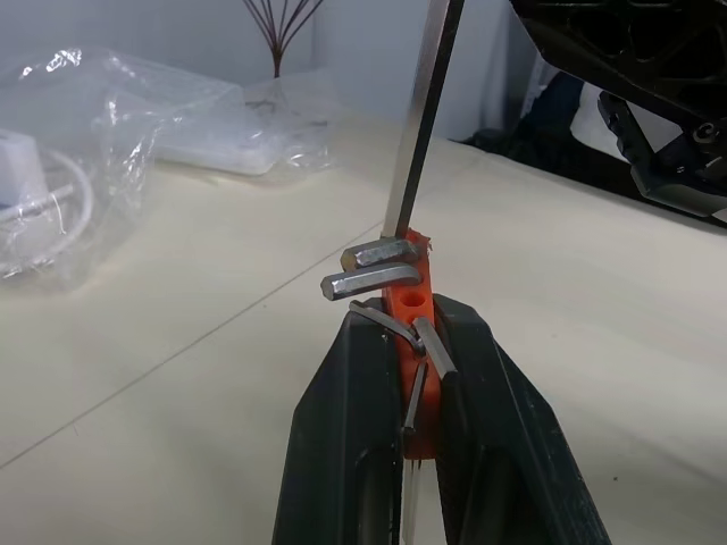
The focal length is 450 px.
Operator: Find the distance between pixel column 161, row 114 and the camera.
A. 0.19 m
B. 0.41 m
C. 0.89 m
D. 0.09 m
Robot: B.
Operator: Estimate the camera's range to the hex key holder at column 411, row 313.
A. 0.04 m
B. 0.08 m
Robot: B.
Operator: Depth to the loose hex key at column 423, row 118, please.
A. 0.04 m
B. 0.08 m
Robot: B.
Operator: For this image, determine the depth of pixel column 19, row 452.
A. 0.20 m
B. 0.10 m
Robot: A.
